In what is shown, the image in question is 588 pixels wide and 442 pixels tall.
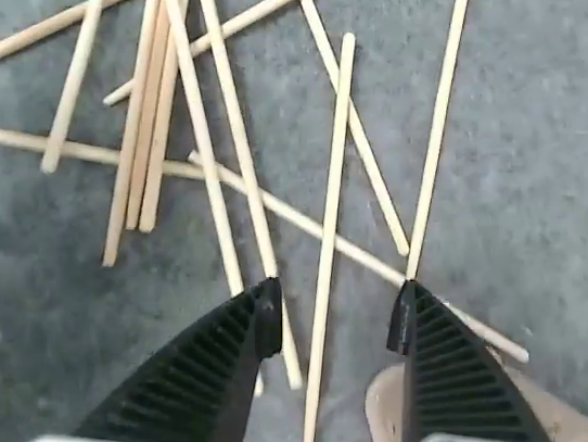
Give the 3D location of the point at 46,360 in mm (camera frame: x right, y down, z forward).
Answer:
(-112, 63, 227)

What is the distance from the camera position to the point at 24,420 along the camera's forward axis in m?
0.227

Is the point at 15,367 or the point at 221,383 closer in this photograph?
the point at 221,383

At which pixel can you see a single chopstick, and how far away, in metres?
(332, 196), 0.238 metres

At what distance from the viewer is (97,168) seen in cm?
22.5

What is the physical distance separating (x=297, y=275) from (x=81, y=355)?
105mm

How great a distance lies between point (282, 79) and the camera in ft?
0.768

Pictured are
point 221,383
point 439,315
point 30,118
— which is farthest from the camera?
point 30,118

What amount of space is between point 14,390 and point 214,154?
0.139 metres

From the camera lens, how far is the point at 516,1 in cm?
24.7

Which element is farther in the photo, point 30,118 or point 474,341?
point 30,118

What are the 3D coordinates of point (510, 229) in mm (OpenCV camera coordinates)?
(112, 4, 252)

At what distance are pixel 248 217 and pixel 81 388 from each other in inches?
4.27

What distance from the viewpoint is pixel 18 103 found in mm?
221

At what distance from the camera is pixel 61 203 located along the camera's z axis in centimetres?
22.5

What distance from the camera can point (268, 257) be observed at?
231 millimetres

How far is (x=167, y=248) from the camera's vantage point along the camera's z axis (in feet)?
0.757
